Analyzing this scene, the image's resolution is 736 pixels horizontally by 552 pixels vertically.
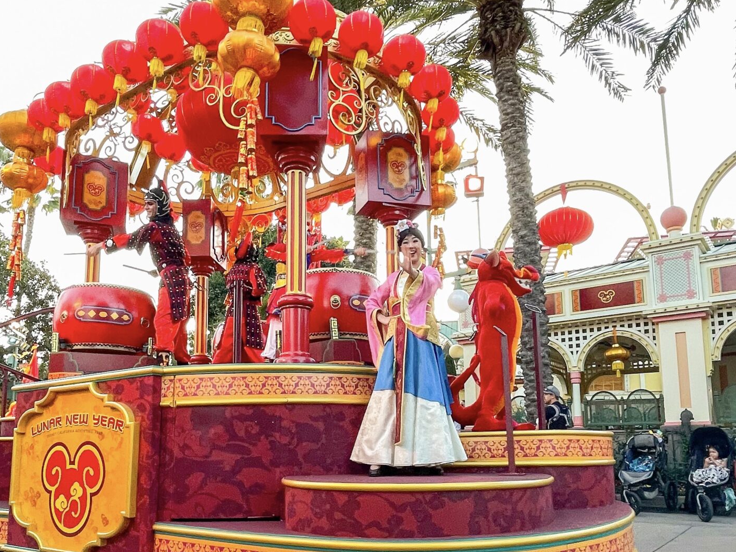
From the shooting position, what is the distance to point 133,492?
4308 mm

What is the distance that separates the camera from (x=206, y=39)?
548cm

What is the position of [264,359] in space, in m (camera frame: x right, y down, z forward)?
(-1.14, 0.91, 7.20)

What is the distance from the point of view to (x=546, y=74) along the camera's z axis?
51.3 ft

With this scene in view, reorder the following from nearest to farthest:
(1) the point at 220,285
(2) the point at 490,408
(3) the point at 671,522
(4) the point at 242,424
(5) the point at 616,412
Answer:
(4) the point at 242,424 < (2) the point at 490,408 < (3) the point at 671,522 < (5) the point at 616,412 < (1) the point at 220,285

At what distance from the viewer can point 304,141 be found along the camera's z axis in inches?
221

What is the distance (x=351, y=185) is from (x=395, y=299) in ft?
11.4

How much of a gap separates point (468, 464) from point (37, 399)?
3.48 m

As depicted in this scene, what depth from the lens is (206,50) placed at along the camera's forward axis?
5.60 metres

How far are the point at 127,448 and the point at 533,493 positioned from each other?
2.64 metres

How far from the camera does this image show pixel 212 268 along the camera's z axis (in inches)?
330

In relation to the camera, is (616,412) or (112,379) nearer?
(112,379)

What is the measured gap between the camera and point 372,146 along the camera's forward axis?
6752 millimetres

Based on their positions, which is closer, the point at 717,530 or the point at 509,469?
the point at 509,469

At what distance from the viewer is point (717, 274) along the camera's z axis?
698 inches

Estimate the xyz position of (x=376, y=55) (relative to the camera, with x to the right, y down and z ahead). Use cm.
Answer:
(7, -193, 587)

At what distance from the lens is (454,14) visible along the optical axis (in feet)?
44.2

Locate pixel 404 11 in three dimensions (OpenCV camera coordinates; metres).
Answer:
(0.71, -5.12, 13.03)

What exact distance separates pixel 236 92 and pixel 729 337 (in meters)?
19.5

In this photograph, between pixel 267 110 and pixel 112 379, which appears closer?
pixel 112 379

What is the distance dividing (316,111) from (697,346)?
1542 centimetres

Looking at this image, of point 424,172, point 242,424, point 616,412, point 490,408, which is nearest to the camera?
point 242,424

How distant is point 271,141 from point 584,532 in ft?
12.6
